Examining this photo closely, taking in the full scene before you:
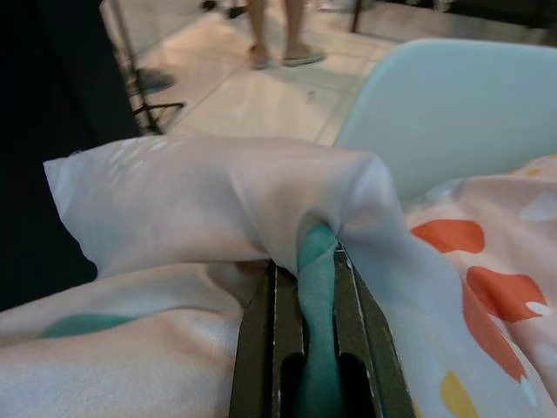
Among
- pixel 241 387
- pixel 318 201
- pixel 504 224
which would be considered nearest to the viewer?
pixel 241 387

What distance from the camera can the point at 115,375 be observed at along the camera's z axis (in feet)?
0.262

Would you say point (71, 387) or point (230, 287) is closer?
point (71, 387)

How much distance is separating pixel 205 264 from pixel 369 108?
254 mm

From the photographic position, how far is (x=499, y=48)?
0.296 meters

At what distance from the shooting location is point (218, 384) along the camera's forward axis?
83 mm

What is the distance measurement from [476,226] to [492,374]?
4.81 inches

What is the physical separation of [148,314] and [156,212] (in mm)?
51

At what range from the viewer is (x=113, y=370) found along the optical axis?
81mm

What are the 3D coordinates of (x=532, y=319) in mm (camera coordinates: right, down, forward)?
(113, 50, 161)

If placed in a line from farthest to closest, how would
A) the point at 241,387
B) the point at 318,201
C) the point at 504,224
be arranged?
the point at 504,224
the point at 318,201
the point at 241,387

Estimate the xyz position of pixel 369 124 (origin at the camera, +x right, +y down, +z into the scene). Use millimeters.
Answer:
(79, -77, 324)

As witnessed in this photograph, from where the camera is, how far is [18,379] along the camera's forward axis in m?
0.076

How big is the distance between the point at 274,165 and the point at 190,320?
5.0 centimetres

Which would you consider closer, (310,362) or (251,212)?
(310,362)

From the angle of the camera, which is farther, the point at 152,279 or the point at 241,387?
the point at 152,279

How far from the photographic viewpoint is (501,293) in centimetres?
16.8

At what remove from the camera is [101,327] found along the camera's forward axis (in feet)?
0.323

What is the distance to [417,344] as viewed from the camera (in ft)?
0.313

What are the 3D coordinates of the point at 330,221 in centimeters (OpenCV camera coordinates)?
(1.2, 0.3, 9.0)

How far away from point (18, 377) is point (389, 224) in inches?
3.77

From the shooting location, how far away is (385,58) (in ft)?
1.011
